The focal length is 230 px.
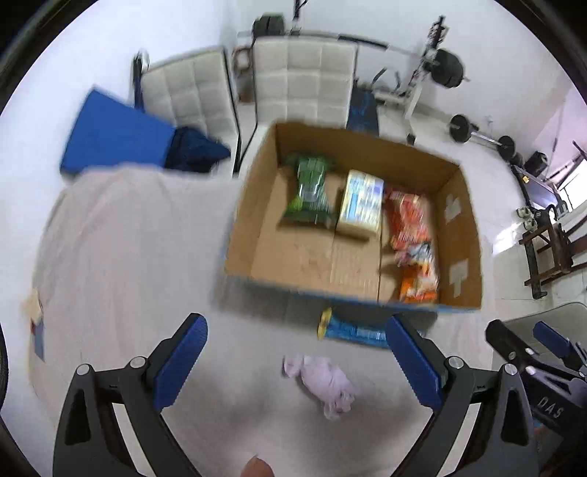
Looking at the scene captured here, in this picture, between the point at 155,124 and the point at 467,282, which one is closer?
the point at 467,282

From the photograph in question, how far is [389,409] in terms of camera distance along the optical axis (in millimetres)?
245

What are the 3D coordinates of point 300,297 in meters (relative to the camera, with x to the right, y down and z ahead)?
(0.005, 0.069, 0.306)

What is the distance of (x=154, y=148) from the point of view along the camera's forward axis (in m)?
0.631

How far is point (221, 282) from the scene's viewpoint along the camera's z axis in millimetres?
312

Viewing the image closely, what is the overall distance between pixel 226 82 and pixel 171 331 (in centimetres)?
80.3

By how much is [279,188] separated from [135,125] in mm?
632

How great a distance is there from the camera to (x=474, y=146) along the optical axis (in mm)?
1529

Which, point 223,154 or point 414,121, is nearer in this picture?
point 223,154

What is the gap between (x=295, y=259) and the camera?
12.89 inches

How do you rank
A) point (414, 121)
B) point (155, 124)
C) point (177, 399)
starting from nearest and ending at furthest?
1. point (177, 399)
2. point (155, 124)
3. point (414, 121)

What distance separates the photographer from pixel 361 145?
1.072 ft

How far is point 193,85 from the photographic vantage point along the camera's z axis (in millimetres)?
604

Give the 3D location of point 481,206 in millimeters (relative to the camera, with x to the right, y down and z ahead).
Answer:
(1393, -314, 1244)

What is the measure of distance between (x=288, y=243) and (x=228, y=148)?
638mm

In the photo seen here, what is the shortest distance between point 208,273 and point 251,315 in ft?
0.297

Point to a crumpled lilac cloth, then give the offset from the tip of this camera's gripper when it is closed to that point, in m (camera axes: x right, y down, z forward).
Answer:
(325,382), offset (0.036, 0.134, 0.115)

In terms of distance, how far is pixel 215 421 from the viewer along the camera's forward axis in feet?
0.762
